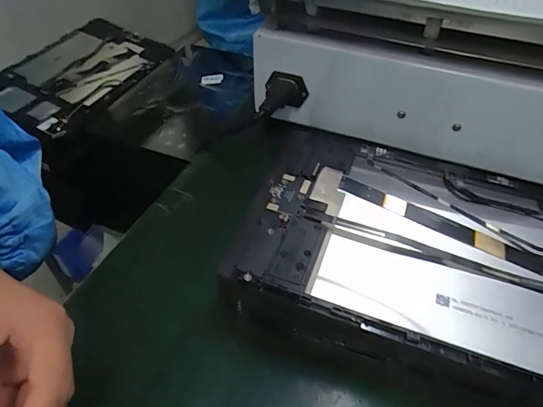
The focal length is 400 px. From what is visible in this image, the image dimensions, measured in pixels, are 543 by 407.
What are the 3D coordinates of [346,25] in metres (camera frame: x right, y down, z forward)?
(0.063, -0.148, 0.330)

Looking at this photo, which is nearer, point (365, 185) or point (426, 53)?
point (365, 185)

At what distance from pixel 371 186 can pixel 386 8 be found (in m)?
0.137

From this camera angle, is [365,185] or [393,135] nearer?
[365,185]

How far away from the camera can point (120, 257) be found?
0.934ft

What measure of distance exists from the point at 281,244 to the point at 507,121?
0.222m

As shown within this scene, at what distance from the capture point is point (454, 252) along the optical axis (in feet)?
0.812

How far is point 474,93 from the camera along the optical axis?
0.319m

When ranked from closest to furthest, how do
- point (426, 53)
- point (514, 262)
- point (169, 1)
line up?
point (514, 262)
point (426, 53)
point (169, 1)

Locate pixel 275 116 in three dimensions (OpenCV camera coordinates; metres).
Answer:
(0.004, -0.091, 0.416)

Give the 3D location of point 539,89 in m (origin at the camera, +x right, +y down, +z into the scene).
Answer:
(0.203, -0.086, 0.301)

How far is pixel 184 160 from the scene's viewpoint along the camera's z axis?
0.433 metres

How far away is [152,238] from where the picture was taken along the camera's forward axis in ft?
1.008

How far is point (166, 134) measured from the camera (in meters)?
0.479

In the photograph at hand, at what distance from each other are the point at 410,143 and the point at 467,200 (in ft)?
0.354

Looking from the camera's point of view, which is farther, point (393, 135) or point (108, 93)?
point (108, 93)

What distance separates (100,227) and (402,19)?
50.4 centimetres

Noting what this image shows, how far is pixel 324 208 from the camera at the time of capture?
267mm

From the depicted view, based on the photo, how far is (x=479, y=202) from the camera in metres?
0.277

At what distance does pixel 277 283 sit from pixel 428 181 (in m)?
0.142

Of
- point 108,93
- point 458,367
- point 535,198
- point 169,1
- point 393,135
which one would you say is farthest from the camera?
point 169,1

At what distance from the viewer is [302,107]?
393 mm

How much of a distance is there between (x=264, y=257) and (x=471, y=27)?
0.224 meters
